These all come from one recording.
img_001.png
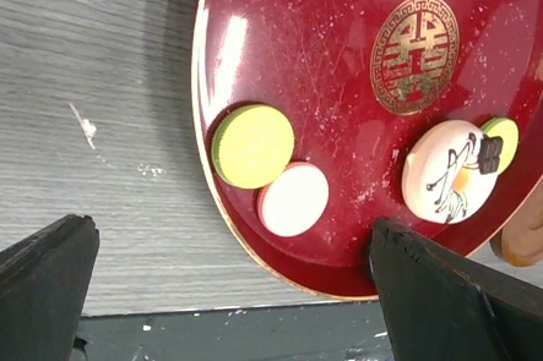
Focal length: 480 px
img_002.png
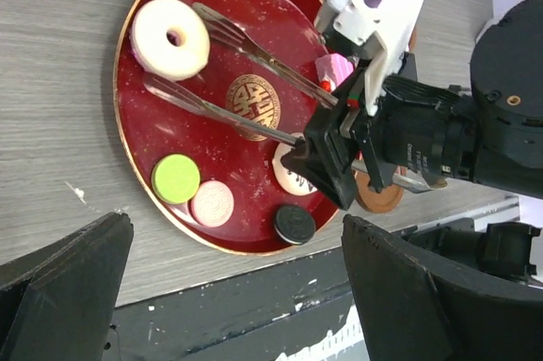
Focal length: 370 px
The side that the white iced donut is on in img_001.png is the right.
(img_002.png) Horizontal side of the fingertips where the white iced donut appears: left
